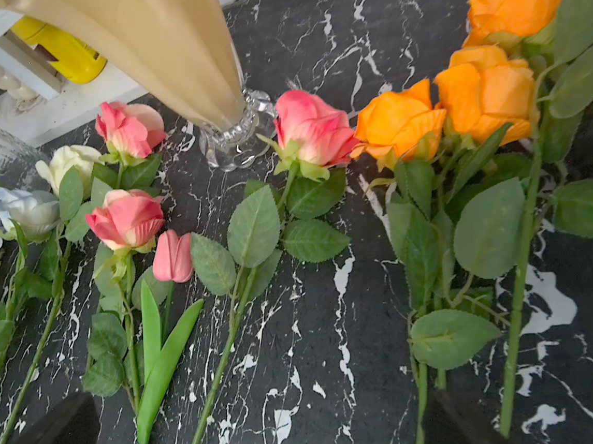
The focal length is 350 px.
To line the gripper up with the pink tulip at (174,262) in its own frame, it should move 3.2 inches left and 3.7 inches down.
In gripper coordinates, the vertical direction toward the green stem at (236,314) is down.
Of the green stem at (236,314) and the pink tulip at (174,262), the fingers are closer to the green stem.
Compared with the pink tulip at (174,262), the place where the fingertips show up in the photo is lower.
